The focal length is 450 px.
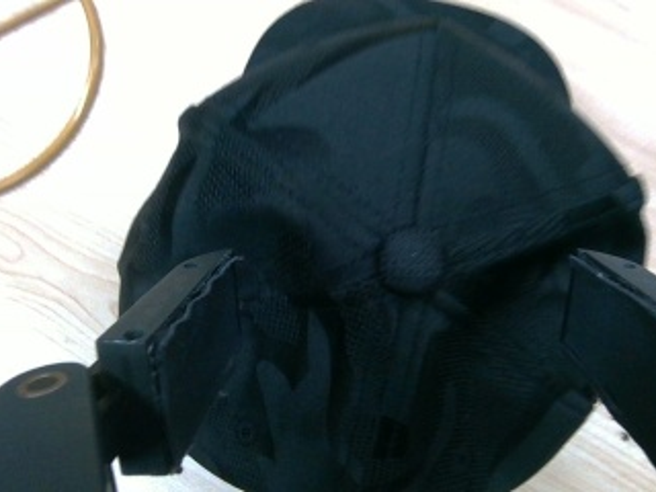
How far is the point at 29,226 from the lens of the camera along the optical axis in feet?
0.794

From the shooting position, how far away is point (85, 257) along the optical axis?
0.239m

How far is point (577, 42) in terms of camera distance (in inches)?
9.43

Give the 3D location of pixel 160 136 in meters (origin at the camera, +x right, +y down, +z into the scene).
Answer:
(-0.088, -0.058, 0.243)

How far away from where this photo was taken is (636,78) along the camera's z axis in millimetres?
236

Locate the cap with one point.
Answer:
[392, 234]

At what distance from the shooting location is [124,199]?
0.241 m

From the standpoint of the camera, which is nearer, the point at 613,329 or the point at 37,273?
the point at 613,329

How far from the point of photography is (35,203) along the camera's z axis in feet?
0.797

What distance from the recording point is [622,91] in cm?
23.6

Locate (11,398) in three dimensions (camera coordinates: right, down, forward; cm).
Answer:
(-4.0, 2.0, 6.0)

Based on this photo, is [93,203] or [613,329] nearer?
[613,329]

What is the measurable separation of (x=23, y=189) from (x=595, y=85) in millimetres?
314

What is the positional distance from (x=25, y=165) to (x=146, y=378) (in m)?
0.232

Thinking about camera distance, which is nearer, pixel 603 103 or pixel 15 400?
pixel 15 400

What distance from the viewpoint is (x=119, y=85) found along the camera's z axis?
247 mm

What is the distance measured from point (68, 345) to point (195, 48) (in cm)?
16.9

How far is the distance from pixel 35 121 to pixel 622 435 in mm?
346
